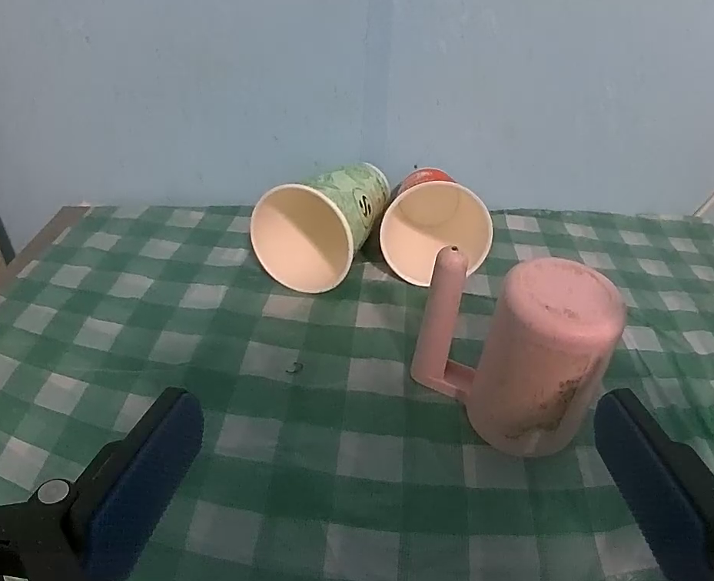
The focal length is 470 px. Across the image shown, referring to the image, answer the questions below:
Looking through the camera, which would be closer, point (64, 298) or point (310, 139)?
point (64, 298)

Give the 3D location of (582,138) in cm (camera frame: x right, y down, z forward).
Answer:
(24.1, -16.1, 44.6)

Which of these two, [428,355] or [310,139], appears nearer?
[428,355]

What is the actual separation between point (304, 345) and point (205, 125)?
10.29 inches

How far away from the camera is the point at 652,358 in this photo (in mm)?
313

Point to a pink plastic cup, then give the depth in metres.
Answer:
[542, 358], 0.212 metres

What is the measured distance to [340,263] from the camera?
15.06 inches

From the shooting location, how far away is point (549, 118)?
436mm

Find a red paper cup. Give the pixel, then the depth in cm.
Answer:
(436, 227), 41.4 cm

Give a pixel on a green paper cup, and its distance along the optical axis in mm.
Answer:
[319, 227], 397 mm

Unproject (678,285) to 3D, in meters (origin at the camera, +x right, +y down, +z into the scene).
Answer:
(0.317, 0.001, 0.392)

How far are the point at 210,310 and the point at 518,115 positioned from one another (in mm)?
345

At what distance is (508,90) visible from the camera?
42.0 centimetres

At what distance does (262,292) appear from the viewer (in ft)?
1.212

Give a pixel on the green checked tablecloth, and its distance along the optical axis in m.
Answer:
(277, 473), 0.242 m

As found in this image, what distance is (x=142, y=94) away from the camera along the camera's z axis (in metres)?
0.418

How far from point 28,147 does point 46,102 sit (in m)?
0.065

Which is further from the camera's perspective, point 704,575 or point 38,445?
point 38,445

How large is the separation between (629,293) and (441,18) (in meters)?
0.309

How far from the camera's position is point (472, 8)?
1.221 feet

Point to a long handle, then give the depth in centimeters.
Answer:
(443, 323), 26.9 centimeters

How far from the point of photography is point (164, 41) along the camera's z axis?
387 millimetres
